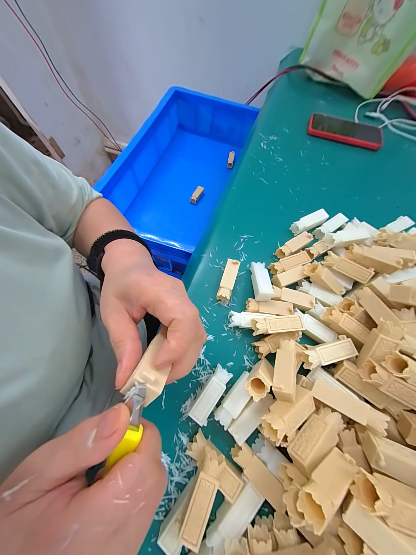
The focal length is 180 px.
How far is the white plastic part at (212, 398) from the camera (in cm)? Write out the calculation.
Edge pixels: (224, 368), (195, 421)
Real size ≈ 7.2 cm
Size in pixels = √((224 - 195)² + (421 - 368)²) = 60 px
Distance from the camera = focal length × real size / size in pixels = 180 × 7.2 / 60 = 21.6 cm
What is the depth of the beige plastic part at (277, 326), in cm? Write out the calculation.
Edge pixels: (252, 327), (303, 322)
Real size ≈ 6.5 cm
Size in pixels = √((303 - 252)² + (327 - 322)²) = 51 px
Distance from the camera = focal length × real size / size in pixels = 180 × 6.5 / 51 = 22.9 cm
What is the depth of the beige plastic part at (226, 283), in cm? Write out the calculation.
Edge pixels: (234, 259), (222, 301)
Real size ≈ 6.5 cm
Size in pixels = √((234 - 222)² + (301 - 259)²) = 44 px
Distance from the camera = focal length × real size / size in pixels = 180 × 6.5 / 44 = 26.6 cm
